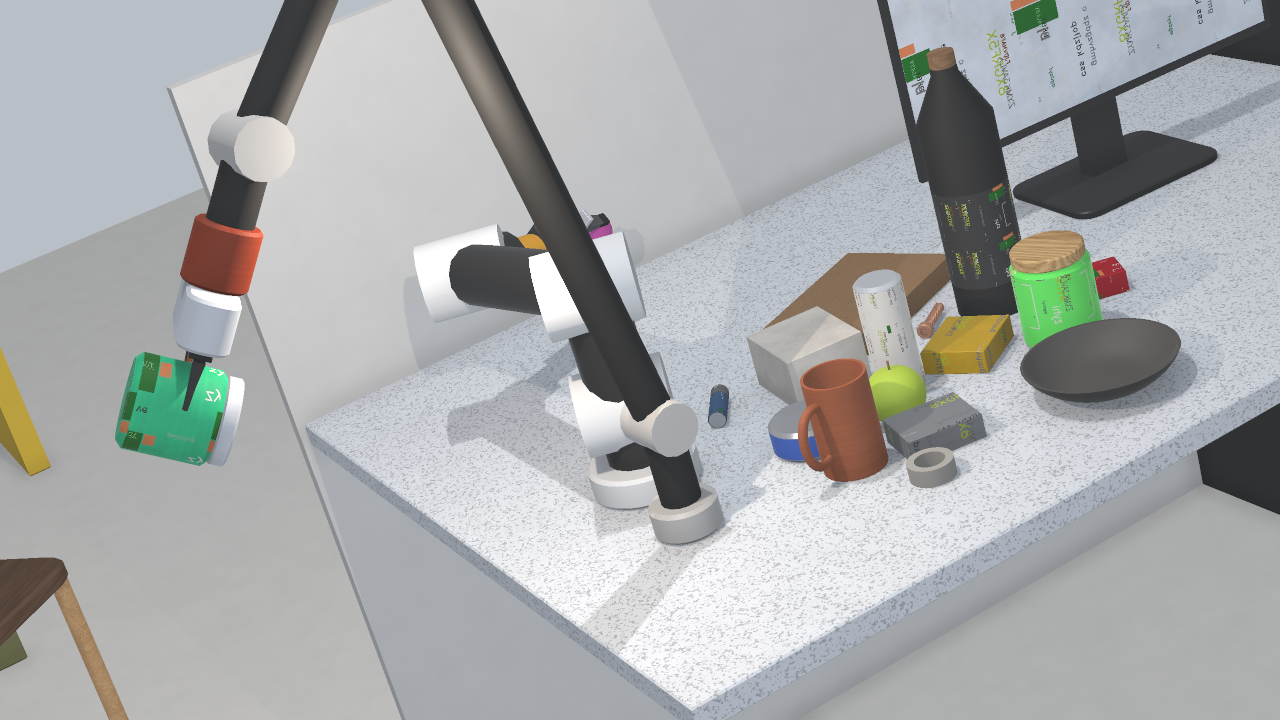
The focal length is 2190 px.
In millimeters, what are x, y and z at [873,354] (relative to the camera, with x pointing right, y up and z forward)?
(253, 6, 2374)

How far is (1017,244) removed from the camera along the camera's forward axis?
7.852 ft

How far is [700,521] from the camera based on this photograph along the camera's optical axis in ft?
7.246

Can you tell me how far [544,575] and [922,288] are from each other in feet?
2.060

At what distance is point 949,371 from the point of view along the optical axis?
2.404 m

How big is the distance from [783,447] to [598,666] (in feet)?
2.806

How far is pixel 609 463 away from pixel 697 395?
0.737 ft

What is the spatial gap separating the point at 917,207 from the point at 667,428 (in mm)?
823

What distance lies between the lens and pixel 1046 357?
2334 millimetres

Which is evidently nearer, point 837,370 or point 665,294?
point 837,370

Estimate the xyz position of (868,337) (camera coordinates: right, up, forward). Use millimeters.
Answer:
(246, 24, 2367)

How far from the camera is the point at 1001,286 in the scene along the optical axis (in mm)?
2485

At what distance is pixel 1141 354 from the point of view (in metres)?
2.309

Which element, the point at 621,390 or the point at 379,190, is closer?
the point at 621,390

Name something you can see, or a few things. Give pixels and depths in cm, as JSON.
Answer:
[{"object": "jar", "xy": [165, 417], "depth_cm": 187.9}, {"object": "box", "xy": [935, 426], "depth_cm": 224.4}]

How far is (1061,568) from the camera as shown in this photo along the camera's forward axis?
135.66 inches

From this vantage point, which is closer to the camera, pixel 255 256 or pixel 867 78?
pixel 255 256

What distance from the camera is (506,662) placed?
9.822 feet
